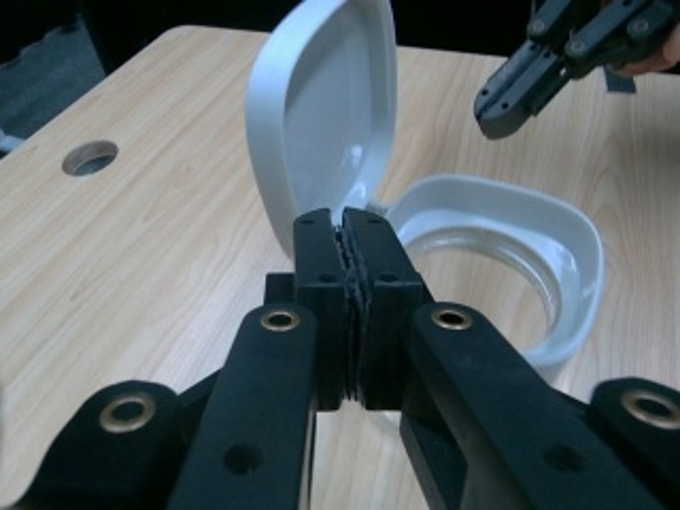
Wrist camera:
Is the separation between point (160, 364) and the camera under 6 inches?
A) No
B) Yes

A)

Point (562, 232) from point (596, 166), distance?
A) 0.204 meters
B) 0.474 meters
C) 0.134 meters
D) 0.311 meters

A)

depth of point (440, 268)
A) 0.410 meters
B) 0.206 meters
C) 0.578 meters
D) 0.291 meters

D)

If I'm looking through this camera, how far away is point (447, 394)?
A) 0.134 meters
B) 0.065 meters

B)

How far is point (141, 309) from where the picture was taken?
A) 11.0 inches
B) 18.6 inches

A)

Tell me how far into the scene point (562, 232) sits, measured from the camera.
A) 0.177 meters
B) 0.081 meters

A)

